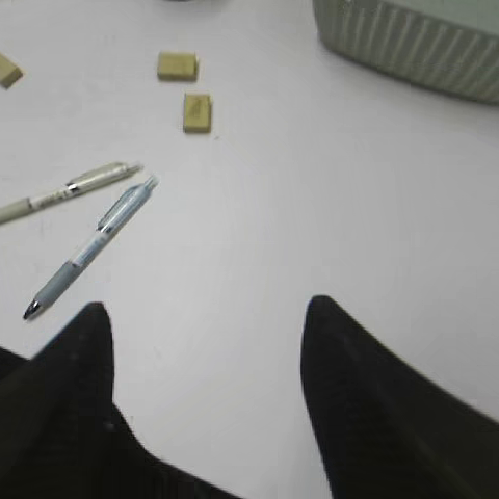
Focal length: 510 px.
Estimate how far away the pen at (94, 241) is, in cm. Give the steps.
Actual size ≈ 14.4 cm
Edge pixels: (24, 319), (154, 176)
Size in the image = √((154 − 24)² + (319 − 176)²) = 193 px
Distance from the camera = focal length × actual size ÷ size in the image = 510 × 14.4 ÷ 193 = 38.1 cm
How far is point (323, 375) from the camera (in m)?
0.104
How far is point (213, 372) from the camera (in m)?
0.361
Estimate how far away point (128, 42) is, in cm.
45.4
